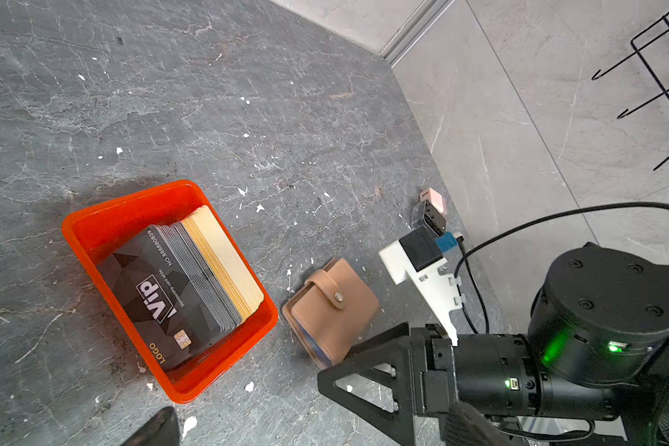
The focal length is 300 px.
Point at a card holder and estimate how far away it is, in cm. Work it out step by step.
Location: (330, 310)
Opposite edges: (305, 282), (356, 341)
Size in pixels = √((356 - 305)² + (341 - 282)²) = 78 px
Actual size ≈ 7.7 cm
Depth = focal length × actual size / size in pixels = 300 × 7.7 / 78 = 29.6 cm
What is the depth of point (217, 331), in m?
0.214
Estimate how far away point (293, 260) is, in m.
0.331
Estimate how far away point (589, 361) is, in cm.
17.0
